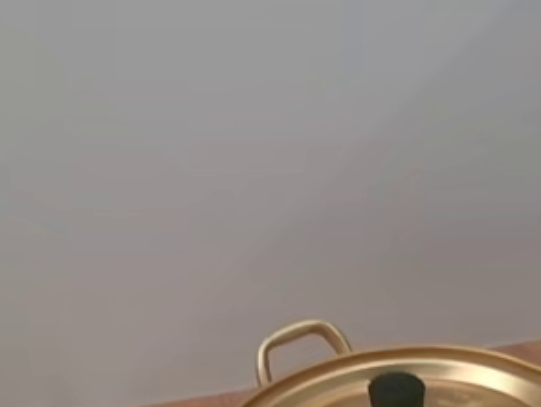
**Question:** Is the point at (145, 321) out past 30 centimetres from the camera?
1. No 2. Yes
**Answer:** 2.

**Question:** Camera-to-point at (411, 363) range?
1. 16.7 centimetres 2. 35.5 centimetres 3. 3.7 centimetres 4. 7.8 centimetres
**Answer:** 2.

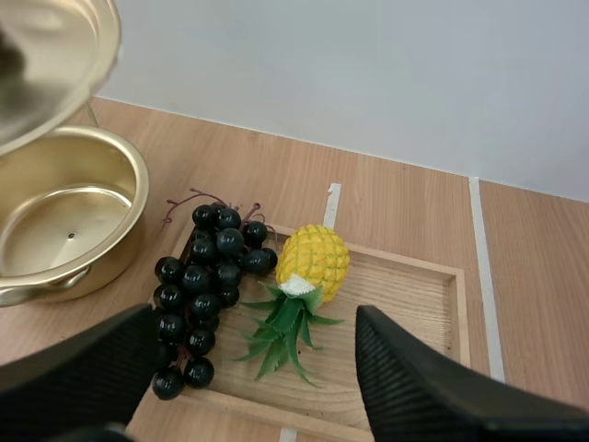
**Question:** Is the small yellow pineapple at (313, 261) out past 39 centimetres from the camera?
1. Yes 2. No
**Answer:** 2.

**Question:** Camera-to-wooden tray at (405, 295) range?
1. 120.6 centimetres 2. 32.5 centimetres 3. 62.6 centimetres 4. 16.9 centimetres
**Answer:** 2.

